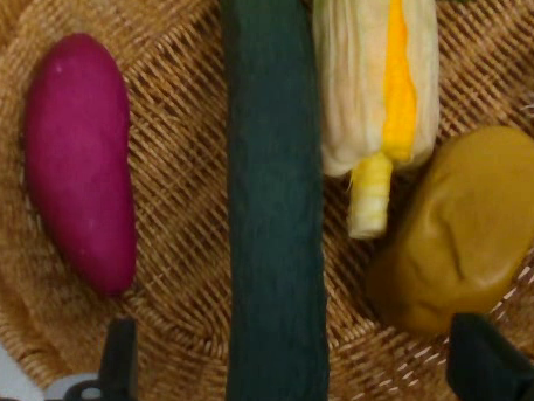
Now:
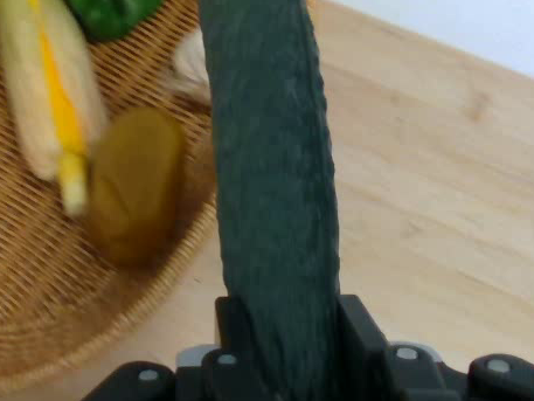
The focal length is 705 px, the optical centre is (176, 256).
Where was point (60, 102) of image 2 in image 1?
[399, 82]
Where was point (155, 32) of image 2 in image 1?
[508, 7]
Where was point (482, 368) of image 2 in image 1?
out of view
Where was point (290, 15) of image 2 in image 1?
out of view
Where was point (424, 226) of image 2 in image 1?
out of view
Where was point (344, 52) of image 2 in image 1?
out of view
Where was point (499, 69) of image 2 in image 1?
out of view
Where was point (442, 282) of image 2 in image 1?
out of view
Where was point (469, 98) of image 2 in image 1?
out of view
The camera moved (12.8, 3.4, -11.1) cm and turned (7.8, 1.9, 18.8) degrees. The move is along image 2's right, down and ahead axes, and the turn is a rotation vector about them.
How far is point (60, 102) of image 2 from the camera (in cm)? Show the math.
Same point in image 1: (399, 82)
Lens distortion: small
Without the rotation = (399, 82) rotated by (-7.8, -1.9, -18.8) degrees = (318, 125)
Disparity in x = 318 - 60 = 258 px
Pixels from centre = 318 - 176 = 142 px
Depth = (focal length * move right - pixels from centre * move ahead) / disparity = (705 * 12.8 - 142 * (-11.1)) / 258 = (9024 - (-1576.2)) / 258 = 10600.2 / 258 = 41.1 cm
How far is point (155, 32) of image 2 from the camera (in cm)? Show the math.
Same point in image 1: (508, 7)
Lens distortion: small
Without the rotation = (508, 7) rotated by (-7.8, -1.9, -18.8) degrees = (389, 28)
Disparity in x = 389 - 155 = 234 px
Pixels from centre = 389 - 176 = 213 px
Depth = (focal length * move right - pixels from centre * move ahead) / disparity = (705 * 12.8 - 213 * (-11.1)) / 234 = (9024 - (-2364.3)) / 234 = 11388.3 / 234 = 48.7 cm
